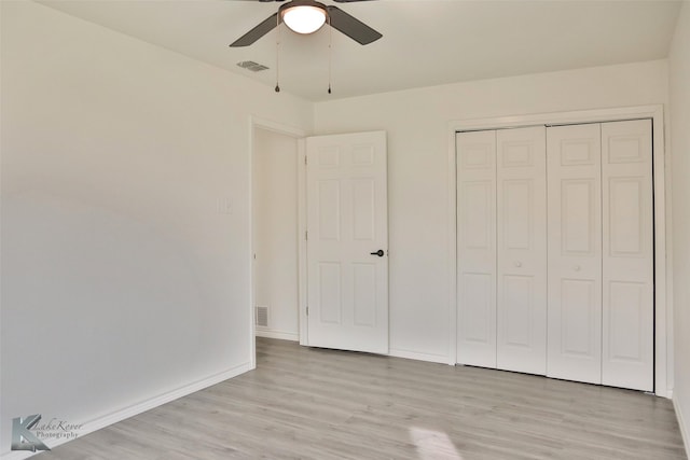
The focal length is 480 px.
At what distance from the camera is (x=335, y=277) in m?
4.59

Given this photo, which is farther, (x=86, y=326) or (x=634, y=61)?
(x=634, y=61)

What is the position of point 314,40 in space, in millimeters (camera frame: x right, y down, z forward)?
(-202, -1245, 3131)

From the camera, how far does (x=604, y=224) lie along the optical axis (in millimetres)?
3627

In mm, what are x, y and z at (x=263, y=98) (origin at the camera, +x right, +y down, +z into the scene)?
(-707, -1142, 4145)

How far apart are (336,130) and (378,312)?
5.99ft

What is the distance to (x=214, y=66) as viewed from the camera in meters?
3.66

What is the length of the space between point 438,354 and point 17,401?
309 cm

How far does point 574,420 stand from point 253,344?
96.8 inches

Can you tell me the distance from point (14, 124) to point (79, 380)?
1.47 meters

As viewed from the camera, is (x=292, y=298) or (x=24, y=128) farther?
(x=292, y=298)

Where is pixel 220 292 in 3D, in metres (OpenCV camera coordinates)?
(-0.98, 0.49, 3.74)

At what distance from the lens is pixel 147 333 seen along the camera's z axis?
3.18 meters

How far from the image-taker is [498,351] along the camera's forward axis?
13.2 ft

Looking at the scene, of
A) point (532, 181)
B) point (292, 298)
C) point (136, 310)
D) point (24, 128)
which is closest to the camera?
point (24, 128)

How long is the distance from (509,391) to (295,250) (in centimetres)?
245

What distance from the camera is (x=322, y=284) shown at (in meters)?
4.65

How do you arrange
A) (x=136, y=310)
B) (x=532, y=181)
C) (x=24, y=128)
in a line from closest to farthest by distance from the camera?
(x=24, y=128), (x=136, y=310), (x=532, y=181)

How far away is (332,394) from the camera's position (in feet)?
11.3

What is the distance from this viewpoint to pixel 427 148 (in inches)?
169

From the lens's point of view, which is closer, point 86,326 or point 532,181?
point 86,326

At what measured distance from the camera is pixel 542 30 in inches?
117

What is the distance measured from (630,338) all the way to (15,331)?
3987 millimetres
